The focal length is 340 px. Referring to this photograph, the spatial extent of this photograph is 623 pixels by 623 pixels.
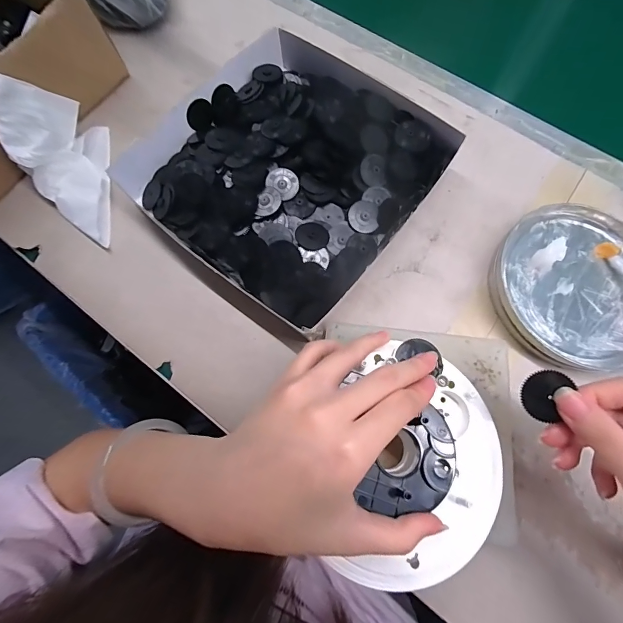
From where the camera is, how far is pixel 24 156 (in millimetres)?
272

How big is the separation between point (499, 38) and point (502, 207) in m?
0.56

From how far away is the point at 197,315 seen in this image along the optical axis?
288mm

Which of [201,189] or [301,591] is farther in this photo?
[301,591]

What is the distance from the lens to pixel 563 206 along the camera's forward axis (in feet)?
0.85

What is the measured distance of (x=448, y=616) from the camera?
0.22m

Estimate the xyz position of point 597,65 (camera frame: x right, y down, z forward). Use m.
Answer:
(0.508, -0.436, 0.538)

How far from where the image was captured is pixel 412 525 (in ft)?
0.57

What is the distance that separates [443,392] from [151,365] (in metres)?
0.21

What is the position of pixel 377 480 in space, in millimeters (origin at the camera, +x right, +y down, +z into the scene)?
(36, 88, 187)

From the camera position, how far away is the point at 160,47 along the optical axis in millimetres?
359

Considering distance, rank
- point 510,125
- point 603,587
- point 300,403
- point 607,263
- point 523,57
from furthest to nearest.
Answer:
point 523,57 → point 510,125 → point 607,263 → point 603,587 → point 300,403

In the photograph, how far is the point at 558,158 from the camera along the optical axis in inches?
11.42

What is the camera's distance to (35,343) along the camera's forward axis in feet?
2.47

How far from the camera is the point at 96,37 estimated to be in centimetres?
29.0

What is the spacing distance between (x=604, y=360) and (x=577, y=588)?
5.79 inches

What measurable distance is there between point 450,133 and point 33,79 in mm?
321

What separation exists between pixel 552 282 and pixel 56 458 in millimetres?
396

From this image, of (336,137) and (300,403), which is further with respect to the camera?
(336,137)

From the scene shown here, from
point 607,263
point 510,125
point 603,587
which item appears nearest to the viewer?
point 603,587

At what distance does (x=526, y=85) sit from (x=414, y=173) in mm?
615

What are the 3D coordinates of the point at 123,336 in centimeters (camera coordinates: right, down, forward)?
(-14.3, 1.7, 28.0)

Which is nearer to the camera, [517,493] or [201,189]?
[517,493]
